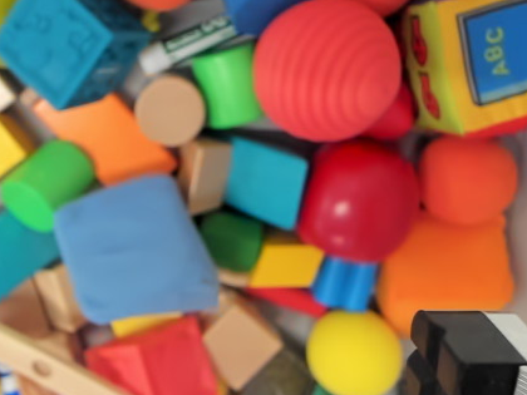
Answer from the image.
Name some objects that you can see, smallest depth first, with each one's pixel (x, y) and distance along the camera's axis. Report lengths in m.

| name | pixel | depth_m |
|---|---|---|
| colorful ABC cloth block | [134, 247] | 0.354 |
| green cylinder block | [225, 78] | 0.383 |
| green cylinder block | [59, 172] | 0.390 |
| orange ball | [464, 181] | 0.396 |
| blue fabric cube | [265, 182] | 0.398 |
| dry erase marker | [157, 58] | 0.401 |

